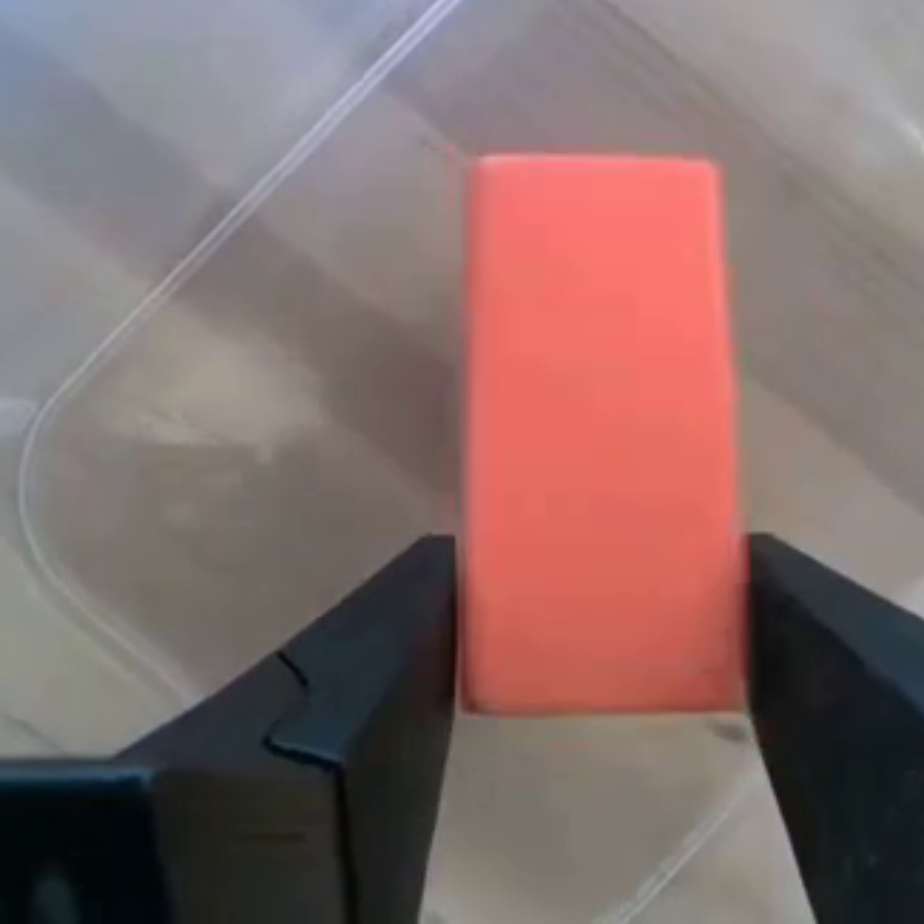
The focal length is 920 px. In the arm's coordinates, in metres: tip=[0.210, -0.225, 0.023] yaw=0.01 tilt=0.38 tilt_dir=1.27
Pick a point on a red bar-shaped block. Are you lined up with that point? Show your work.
Red bar-shaped block: pixel (592, 427)
Spot straight below the gripper: (604, 570)
Error right in the picture ≈ -0.003 m
Error up in the picture ≈ 0.017 m
Picture right, in the arm's axes = (cos(yaw), sin(yaw)) = (cos(0.01), sin(0.01)) = (1.000, 0.010)
Picture up, in the arm's axes = (-sin(yaw), cos(yaw)) = (-0.010, 1.000)
Move = error right × picture right + error up × picture up = -0.003 × (1.000, 0.010) + 0.017 × (-0.010, 1.000) = (-0.003, 0.017) m
Target = tip + move = (0.210, -0.225) + (-0.003, 0.017) = (0.207, -0.208) m
Length of the move = √((-0.003)² + 0.017²) = 0.017 m
Lined up (within 0.02 m)? 0.017 < 0.02, so yes
